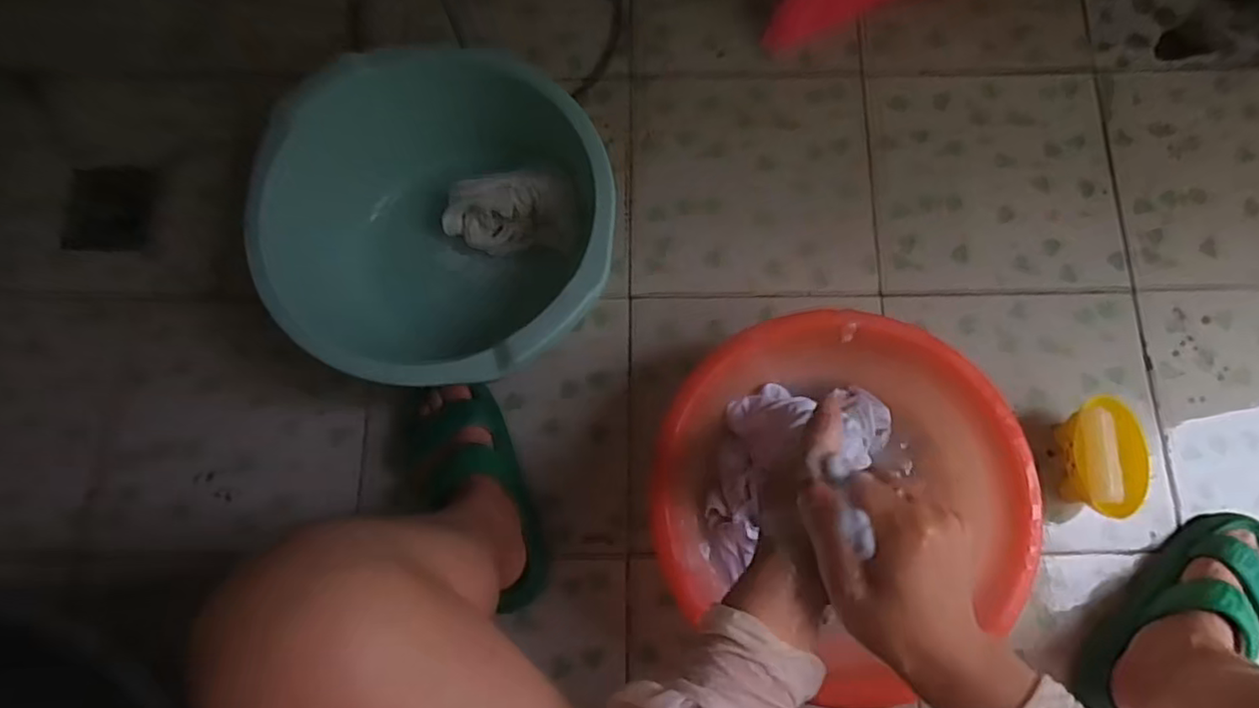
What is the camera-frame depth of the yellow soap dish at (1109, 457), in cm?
69.7
